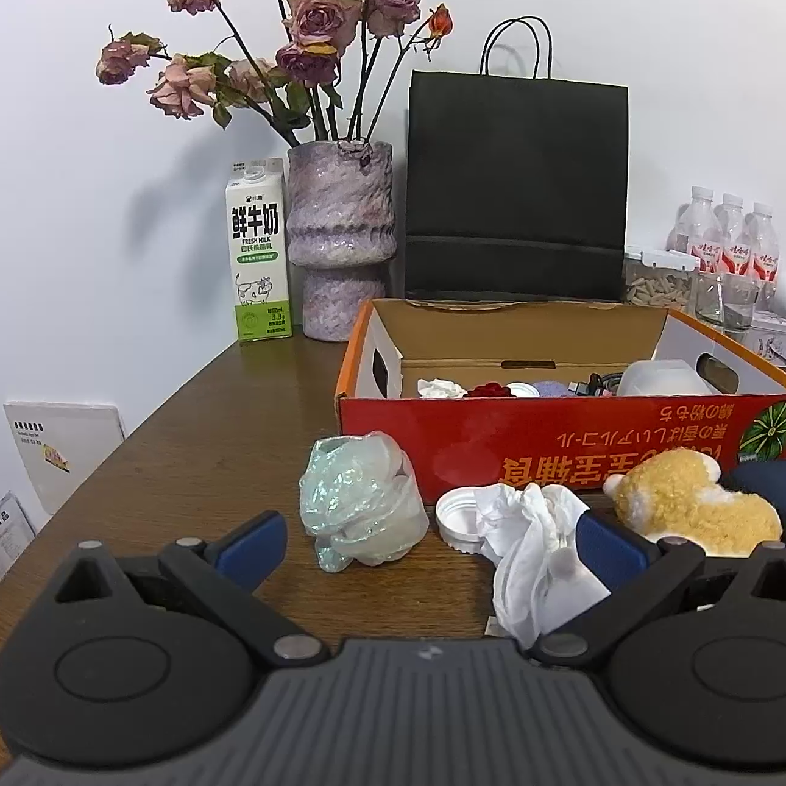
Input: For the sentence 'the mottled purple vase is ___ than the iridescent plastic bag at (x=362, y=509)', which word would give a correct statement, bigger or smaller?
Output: bigger
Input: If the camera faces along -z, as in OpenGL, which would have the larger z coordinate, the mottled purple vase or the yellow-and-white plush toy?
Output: the yellow-and-white plush toy
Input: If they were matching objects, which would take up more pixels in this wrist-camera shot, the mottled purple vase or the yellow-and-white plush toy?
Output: the yellow-and-white plush toy
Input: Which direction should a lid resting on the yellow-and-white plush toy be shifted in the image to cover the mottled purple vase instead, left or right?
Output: left
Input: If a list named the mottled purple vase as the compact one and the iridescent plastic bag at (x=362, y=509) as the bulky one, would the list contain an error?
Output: yes
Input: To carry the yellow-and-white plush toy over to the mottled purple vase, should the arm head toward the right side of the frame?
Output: no
